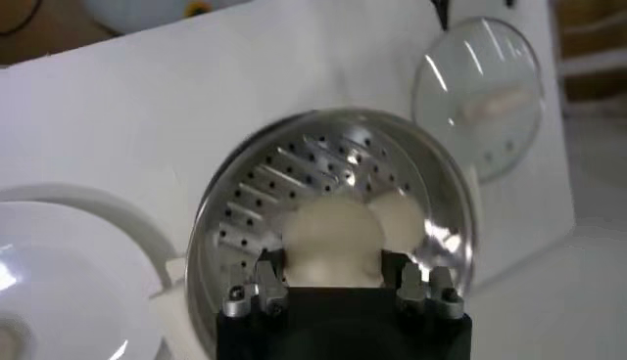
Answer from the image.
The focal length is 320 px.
The depth at the surface at (x=35, y=103) is 39 cm.
The depth of the surface at (x=152, y=144) exceeds that of the surface at (x=421, y=144) by 11 cm.
Along the camera's viewing axis, the surface at (x=26, y=232) is 40 cm out.
Taking depth into account, the surface at (x=152, y=144) and the surface at (x=421, y=144) are 35 cm apart.
